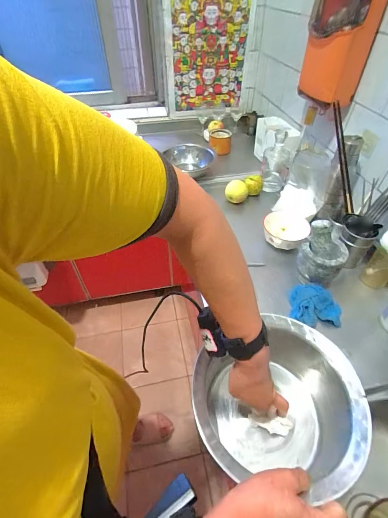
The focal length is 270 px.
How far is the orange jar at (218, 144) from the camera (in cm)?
114.0
